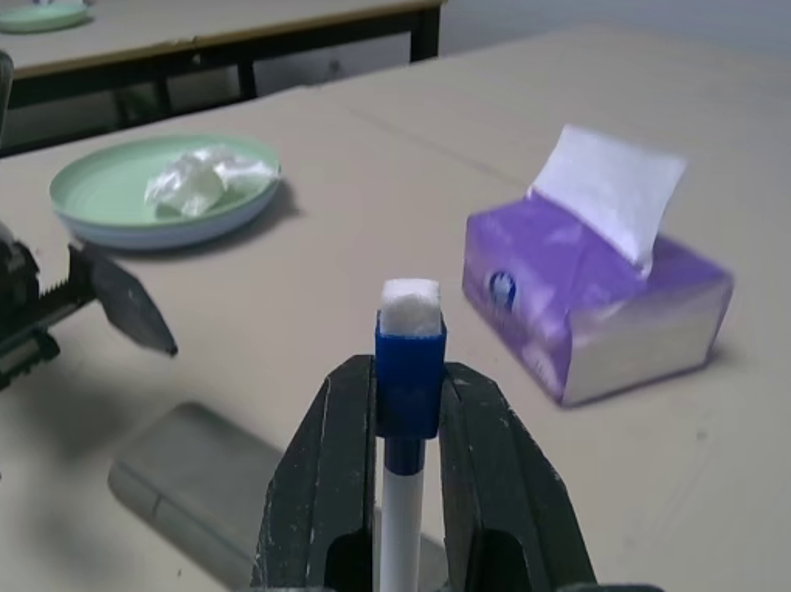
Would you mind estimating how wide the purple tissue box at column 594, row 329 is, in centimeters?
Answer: 8.9 cm
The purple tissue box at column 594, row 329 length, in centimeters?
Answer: 14.9 cm
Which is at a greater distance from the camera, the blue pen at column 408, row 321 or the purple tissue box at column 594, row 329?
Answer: the purple tissue box
